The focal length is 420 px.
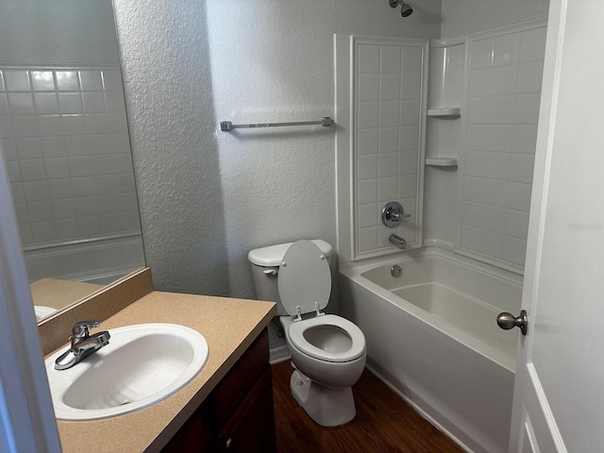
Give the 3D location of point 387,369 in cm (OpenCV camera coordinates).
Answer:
(46, 77, 230)

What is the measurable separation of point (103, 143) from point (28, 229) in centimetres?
44

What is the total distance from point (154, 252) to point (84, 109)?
0.67 metres

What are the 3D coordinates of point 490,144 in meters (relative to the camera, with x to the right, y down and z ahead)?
(1.07, -0.46, 2.40)

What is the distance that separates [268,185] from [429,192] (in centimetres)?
113

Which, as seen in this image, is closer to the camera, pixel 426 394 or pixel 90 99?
pixel 90 99

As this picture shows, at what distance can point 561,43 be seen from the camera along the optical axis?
84 centimetres

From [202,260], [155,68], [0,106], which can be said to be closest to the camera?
[0,106]

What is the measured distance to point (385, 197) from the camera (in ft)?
8.58

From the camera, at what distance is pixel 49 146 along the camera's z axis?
4.29ft

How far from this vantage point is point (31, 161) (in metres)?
1.25

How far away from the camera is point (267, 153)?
2.23 metres

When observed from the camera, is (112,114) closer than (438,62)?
Yes

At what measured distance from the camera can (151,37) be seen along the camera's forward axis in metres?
1.73

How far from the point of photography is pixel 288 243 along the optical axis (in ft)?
7.68

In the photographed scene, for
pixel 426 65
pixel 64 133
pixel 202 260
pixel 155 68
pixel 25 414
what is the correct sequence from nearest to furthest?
pixel 25 414 < pixel 64 133 < pixel 155 68 < pixel 202 260 < pixel 426 65

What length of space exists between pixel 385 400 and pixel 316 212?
3.49ft

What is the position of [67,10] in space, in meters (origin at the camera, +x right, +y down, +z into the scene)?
(-0.76, -0.70, 1.38)

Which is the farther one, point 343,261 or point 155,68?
point 343,261

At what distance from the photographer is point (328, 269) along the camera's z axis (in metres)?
2.26

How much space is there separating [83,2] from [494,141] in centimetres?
206

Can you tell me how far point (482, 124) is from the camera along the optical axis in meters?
2.43
